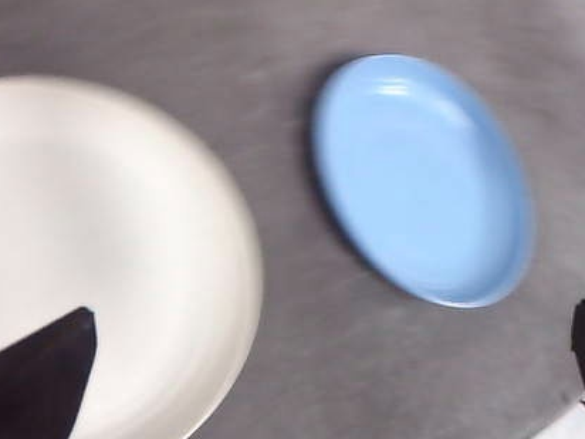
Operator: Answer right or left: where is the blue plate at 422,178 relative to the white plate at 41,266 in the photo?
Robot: right
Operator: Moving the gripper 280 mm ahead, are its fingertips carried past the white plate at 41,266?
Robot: yes
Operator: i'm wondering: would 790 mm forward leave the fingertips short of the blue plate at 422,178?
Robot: no
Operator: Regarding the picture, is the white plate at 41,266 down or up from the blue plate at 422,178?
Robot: down
